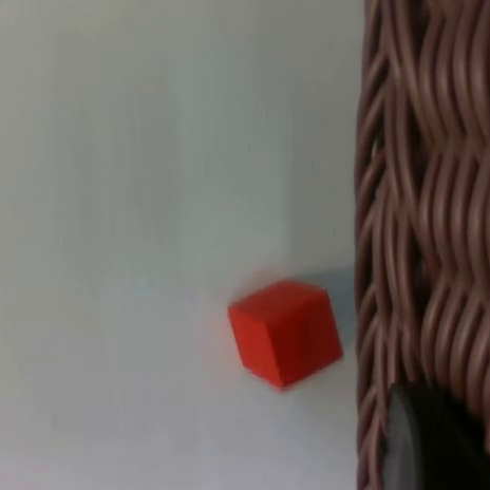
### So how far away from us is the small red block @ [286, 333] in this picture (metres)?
0.235

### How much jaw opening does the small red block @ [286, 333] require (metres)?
0.039

